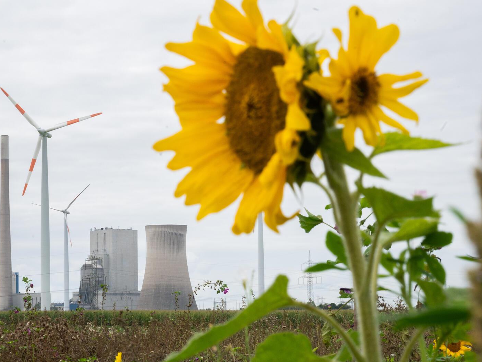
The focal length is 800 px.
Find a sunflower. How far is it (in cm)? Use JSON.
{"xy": [365, 81], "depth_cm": 74.6}
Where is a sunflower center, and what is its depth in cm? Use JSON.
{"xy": [254, 107], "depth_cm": 74.9}
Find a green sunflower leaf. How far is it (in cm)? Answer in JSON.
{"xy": [232, 324], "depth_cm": 73.9}
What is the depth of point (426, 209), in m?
0.74
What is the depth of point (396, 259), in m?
0.76
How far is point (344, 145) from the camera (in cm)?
74.0
